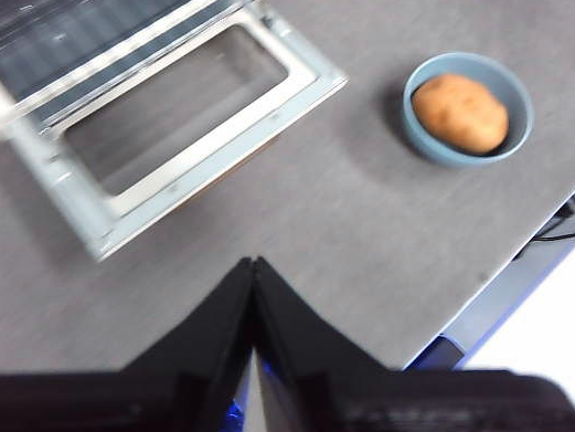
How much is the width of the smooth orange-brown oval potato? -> approx. 9 centimeters
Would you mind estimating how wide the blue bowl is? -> approx. 12 centimeters
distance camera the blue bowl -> approx. 51 centimeters
